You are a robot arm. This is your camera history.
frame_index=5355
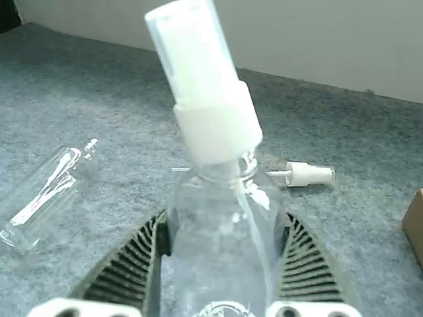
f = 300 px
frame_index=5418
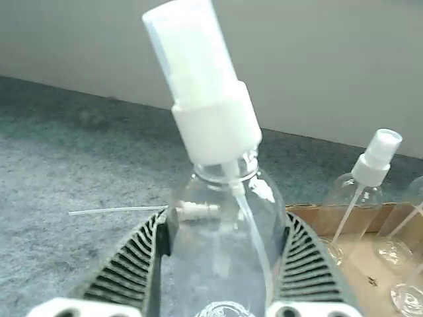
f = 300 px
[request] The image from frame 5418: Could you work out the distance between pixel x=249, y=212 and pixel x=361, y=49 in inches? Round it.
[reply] Somewhere around 15 inches.
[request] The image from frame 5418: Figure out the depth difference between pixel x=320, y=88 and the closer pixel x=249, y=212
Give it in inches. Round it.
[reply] The gap is 14 inches.
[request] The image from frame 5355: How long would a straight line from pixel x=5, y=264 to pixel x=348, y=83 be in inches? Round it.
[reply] About 17 inches, straight-line.
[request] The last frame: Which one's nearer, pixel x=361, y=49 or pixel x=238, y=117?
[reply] The nearer one is pixel x=238, y=117.
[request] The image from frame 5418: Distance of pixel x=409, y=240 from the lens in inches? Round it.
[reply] Looks like 12 inches.
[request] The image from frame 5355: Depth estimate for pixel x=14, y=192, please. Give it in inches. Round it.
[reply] Maybe 11 inches.
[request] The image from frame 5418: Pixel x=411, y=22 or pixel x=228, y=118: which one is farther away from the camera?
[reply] My answer is pixel x=411, y=22.
